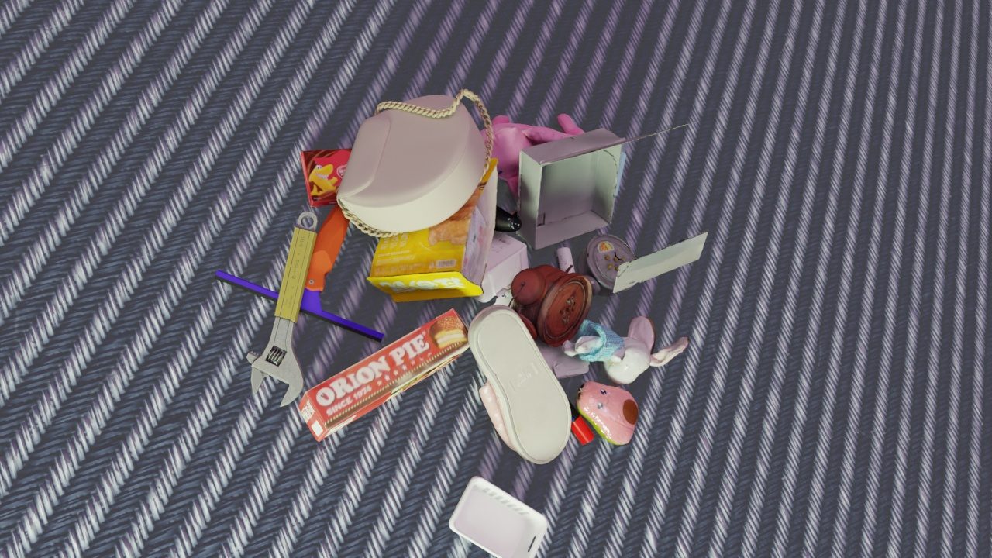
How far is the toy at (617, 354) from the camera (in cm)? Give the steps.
Endpoints: (562, 349), (688, 339)
Actual size: about 19.9 cm
Size in pixels = sqrt((688 - 562)^2 + (349 - 339)^2) = 126 px
Focal length: about 710 px
Depth = focal length * actual size / size in pixels = 710 * 19.9 / 126 = 112.1 cm
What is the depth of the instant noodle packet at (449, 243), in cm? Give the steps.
Endpoints: (367, 280), (497, 187)
Actual size: about 23.8 cm
Size in pixels = sqrt((497 - 367)^2 + (280 - 187)^2) = 160 px
Depth = focal length * actual size / size in pixels = 710 * 23.8 / 160 = 105.6 cm
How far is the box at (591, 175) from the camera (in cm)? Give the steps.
Endpoints: (518, 171), (687, 125)
Actual size: about 26.1 cm
Size in pixels = sqrt((687 - 518)^2 + (171 - 125)^2) = 175 px
Depth = focal length * actual size / size in pixels = 710 * 26.1 / 175 = 105.9 cm
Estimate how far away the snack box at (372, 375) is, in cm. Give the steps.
Endpoints: (303, 421), (465, 324)
Actual size: about 26.1 cm
Size in pixels = sqrt((465 - 303)^2 + (421 - 324)^2) = 189 px
Depth = focal length * actual size / size in pixels = 710 * 26.1 / 189 = 98.0 cm
